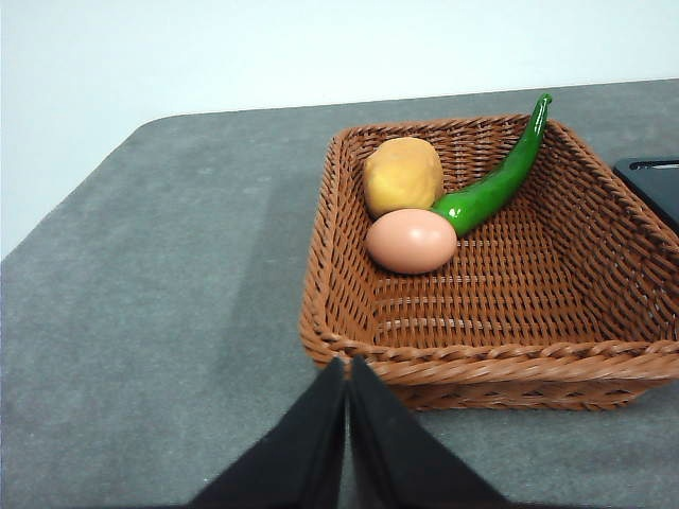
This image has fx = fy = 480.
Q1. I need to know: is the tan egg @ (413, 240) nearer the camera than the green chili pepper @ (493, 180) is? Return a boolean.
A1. true

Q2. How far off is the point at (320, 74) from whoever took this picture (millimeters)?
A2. 675 millimeters

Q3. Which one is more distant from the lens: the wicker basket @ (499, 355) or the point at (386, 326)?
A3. the point at (386, 326)

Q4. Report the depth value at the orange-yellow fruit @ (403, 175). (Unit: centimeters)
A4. 34.6 centimeters

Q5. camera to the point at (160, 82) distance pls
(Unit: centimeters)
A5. 67.0 centimeters

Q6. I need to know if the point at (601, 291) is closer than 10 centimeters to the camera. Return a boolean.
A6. false

